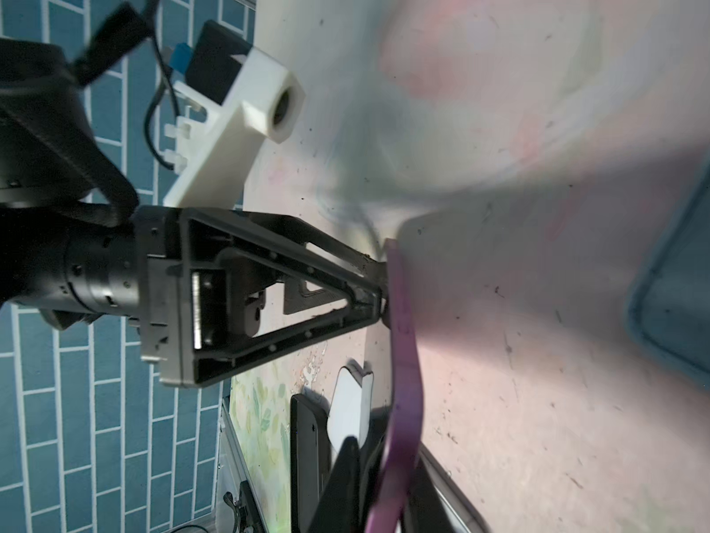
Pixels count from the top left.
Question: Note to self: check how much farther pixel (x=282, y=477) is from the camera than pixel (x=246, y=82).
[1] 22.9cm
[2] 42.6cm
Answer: 1

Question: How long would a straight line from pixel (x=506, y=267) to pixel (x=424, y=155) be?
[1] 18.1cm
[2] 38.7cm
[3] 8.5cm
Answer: 3

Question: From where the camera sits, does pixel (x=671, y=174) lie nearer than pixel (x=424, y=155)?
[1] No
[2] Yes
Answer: 2

